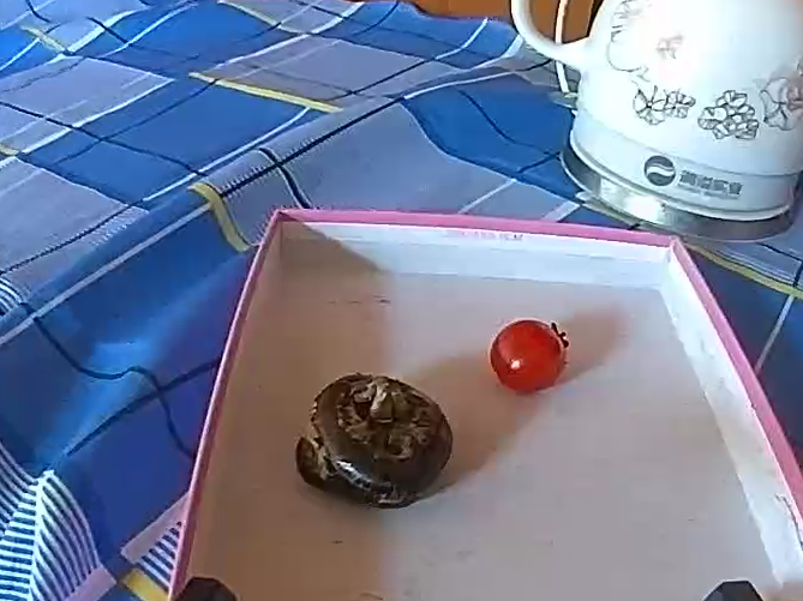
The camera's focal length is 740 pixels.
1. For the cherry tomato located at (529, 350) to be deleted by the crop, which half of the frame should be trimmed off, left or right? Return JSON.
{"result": "right"}
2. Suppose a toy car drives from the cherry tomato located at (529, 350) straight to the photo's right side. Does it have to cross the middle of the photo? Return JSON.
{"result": "no"}
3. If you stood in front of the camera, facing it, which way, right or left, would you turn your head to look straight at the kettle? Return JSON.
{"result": "left"}
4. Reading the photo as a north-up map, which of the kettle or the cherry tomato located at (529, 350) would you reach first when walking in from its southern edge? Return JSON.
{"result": "the cherry tomato"}
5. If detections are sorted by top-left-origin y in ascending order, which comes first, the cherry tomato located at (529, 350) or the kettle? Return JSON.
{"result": "the kettle"}
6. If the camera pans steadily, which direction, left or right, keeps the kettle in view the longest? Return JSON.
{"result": "right"}
